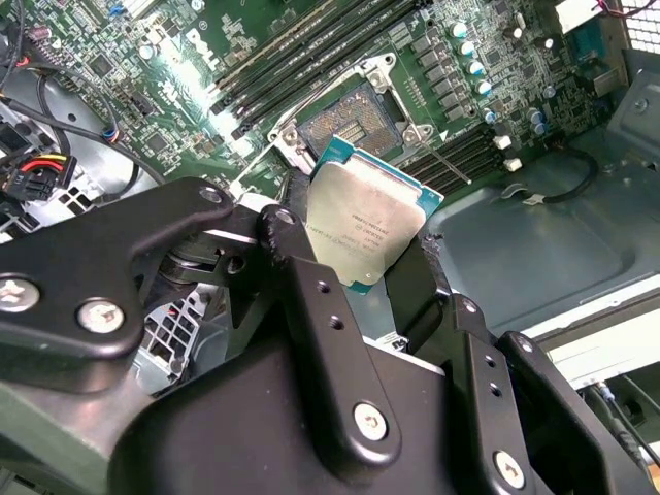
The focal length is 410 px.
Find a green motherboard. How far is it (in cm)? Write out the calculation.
Pixel: (221, 88)
Opposite edges: (108, 97), (595, 97)
Size in the image = 595 - 108 = 487 px
Actual size ≈ 33.5 cm
Distance from the camera = focal length * actual size / size in the image = 410 * 33.5 / 487 = 28.2 cm
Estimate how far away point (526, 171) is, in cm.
29.9
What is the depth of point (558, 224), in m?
0.248
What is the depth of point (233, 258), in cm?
10.7
